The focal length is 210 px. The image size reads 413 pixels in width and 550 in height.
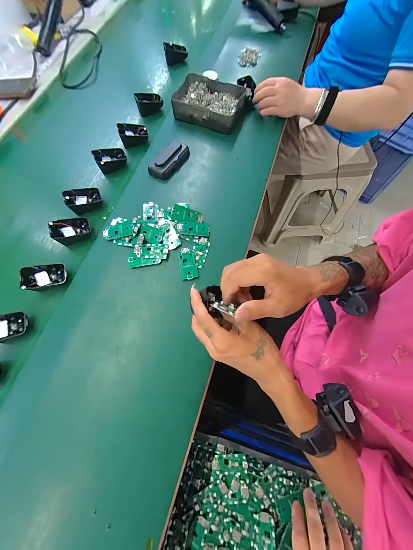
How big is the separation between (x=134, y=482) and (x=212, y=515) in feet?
0.579

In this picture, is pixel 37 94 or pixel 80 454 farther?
pixel 37 94

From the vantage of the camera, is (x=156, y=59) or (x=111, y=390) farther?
(x=156, y=59)

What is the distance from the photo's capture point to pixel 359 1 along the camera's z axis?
1.627 ft

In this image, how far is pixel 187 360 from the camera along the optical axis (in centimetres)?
34.5

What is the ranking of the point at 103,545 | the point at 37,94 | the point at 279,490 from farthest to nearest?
the point at 37,94 > the point at 279,490 > the point at 103,545

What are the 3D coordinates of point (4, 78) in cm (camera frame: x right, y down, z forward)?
(-62.7, -61.0, 64.9)

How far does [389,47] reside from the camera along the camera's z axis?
494 millimetres

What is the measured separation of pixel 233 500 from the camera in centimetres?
36.2

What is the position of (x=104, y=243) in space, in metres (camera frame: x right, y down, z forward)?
(-0.207, -0.063, 0.425)

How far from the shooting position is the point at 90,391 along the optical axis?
33.0 centimetres

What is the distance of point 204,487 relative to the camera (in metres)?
0.372

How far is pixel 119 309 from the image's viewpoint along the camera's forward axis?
0.375m

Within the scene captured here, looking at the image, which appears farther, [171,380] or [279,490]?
[279,490]

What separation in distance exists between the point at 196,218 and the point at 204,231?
33 millimetres

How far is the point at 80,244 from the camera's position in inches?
17.16

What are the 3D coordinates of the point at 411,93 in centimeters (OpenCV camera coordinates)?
(44.1, -39.1, 44.9)

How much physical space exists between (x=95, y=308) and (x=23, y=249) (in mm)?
208

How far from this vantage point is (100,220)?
0.454 m

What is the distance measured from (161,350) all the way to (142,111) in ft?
1.983

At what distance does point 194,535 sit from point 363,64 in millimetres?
1081

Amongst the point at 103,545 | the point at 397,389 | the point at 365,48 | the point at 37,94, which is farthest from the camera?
the point at 37,94

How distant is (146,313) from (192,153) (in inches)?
15.31
